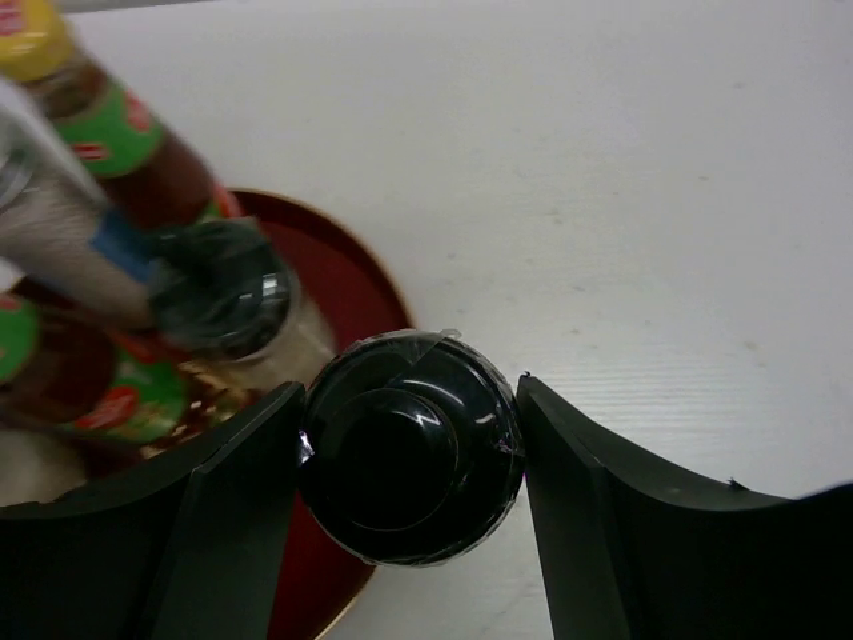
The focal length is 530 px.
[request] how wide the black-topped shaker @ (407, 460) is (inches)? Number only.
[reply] 2
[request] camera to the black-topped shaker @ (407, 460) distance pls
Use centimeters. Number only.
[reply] 11
